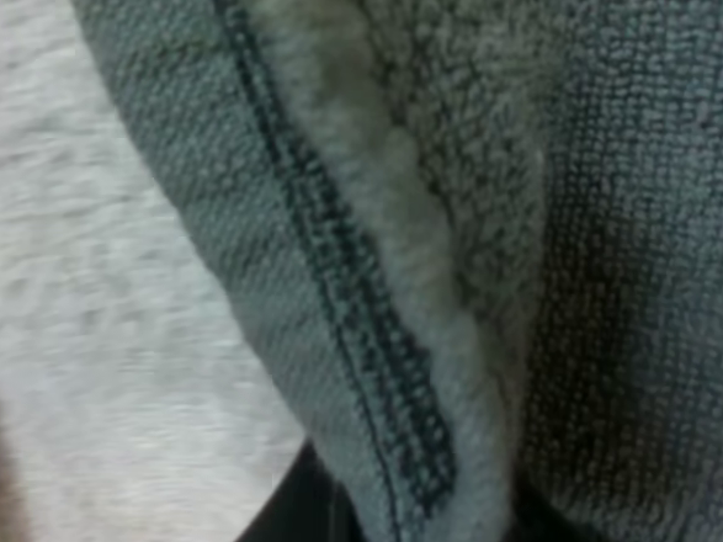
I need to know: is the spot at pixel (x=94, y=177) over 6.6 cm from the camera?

Yes

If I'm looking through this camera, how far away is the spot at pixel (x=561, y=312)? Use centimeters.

13.3 cm

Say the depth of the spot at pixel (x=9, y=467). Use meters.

0.145 m

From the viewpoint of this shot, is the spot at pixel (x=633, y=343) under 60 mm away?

No

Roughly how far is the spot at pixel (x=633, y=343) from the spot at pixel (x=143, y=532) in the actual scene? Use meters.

0.102 m

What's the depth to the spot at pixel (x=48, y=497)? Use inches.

5.8 in

